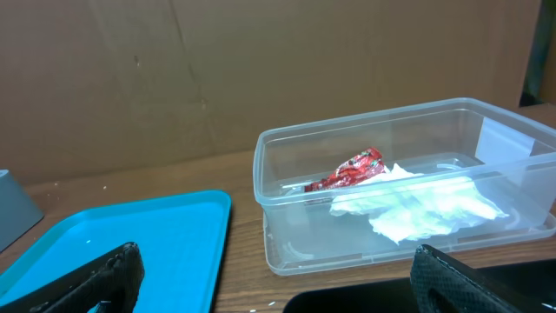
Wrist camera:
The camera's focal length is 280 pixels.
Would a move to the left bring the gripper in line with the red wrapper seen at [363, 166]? No
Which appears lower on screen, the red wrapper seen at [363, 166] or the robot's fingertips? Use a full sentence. The robot's fingertips are lower in the picture.
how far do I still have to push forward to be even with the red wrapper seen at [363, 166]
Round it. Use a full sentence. Ignoring sideways offset, the red wrapper seen at [363, 166] is ahead of the fingertips along the gripper's pointing direction by 0.30 metres.
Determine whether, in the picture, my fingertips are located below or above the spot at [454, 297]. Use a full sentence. The fingertips appear above the spot at [454, 297] in the picture.
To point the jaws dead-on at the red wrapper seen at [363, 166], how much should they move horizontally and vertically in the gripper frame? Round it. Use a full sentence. The sideways and vertical offset from the gripper's axis to the red wrapper seen at [363, 166] is 0.13 metres right and 0.11 metres down.
